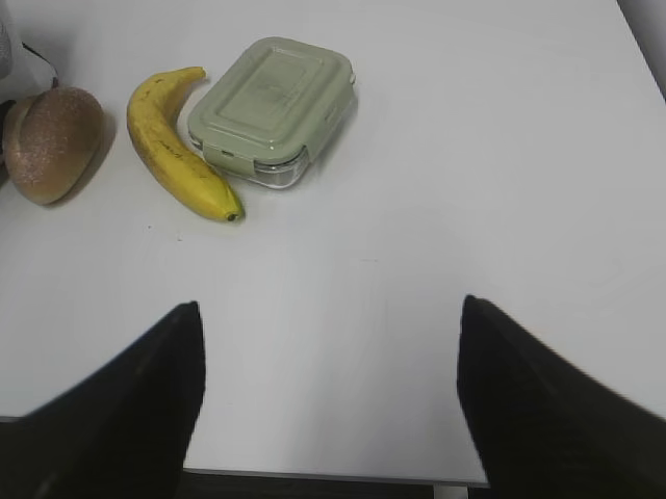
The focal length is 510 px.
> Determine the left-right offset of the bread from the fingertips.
My estimate is 8.3 inches to the left.
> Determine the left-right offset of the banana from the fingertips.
My estimate is 4.4 inches to the left.
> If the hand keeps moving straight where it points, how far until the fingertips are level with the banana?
Approx. 11.4 inches.
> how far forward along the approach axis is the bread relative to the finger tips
12.0 inches along the approach axis.
